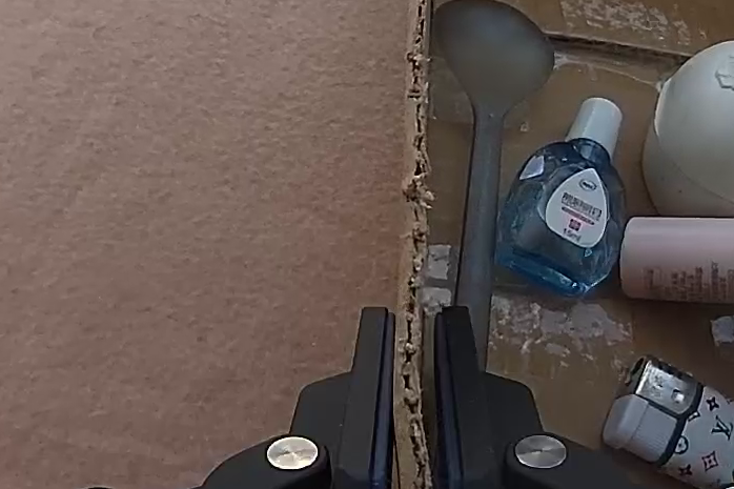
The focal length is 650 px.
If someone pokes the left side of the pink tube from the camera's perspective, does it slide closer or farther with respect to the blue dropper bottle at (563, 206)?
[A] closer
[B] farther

[B]

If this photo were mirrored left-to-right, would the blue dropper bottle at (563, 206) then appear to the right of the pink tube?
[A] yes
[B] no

[A]

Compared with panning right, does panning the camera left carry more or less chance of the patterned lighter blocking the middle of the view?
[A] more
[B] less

[B]

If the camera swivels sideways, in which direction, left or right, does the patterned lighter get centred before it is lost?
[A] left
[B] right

[B]

